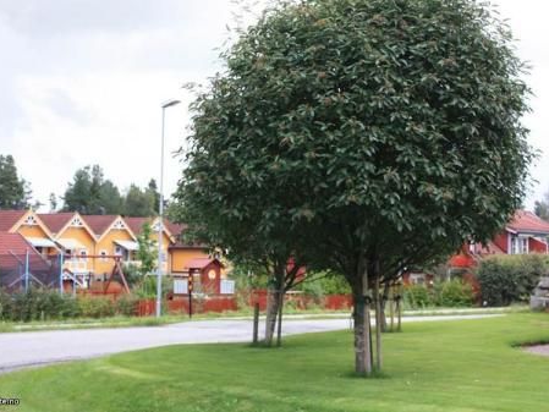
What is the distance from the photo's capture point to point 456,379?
13.0 metres

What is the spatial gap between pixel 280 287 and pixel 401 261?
587 centimetres

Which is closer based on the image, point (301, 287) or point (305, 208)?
point (305, 208)

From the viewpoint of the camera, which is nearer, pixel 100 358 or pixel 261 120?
pixel 261 120

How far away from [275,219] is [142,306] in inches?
1007

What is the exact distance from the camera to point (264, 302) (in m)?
39.7

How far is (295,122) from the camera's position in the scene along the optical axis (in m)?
11.6

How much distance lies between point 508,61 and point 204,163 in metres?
4.72

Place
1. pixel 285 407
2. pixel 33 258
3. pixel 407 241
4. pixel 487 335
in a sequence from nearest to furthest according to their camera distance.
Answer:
1. pixel 285 407
2. pixel 407 241
3. pixel 487 335
4. pixel 33 258

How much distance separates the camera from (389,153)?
38.3 ft

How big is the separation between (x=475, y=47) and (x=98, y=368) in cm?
826

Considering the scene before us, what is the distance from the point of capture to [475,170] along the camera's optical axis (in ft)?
39.1

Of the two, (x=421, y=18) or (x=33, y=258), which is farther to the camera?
(x=33, y=258)

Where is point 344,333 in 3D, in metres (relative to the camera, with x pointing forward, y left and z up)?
(24.30, -1.94, -3.53)

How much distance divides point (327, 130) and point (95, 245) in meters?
66.5

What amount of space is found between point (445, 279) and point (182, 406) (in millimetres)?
40593

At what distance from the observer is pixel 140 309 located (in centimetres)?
3673

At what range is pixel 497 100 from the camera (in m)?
12.2

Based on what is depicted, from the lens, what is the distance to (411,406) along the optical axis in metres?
10.3

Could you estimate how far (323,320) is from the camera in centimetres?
3464

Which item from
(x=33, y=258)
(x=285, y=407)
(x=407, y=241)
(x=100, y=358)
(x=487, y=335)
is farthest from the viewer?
(x=33, y=258)

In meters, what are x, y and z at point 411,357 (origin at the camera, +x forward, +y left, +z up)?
(16.75, -2.62, -2.91)

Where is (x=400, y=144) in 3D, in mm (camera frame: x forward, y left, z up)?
(11503, -1658, 805)
